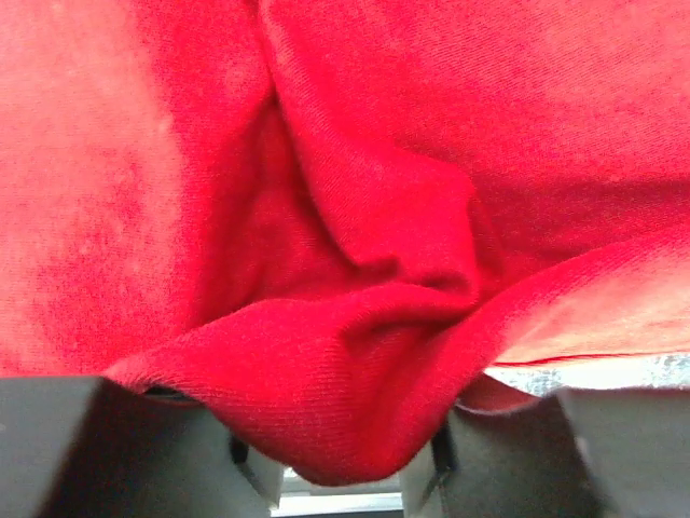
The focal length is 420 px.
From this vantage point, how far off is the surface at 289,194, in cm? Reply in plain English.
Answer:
I'd say 11.4 cm.
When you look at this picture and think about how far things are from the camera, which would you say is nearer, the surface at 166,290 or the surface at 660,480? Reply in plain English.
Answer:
The surface at 660,480 is closer.
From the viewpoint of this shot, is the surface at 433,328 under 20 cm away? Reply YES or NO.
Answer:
YES
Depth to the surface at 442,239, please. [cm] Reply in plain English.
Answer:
About 10.1 cm.
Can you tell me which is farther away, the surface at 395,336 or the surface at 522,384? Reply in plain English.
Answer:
The surface at 522,384 sits farther back.
